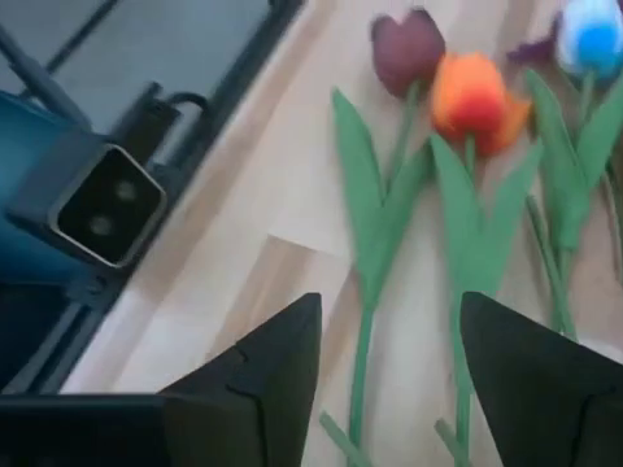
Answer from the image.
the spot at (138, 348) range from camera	0.191 meters
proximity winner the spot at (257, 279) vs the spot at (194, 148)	The spot at (257, 279)
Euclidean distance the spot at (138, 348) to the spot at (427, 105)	0.179 meters
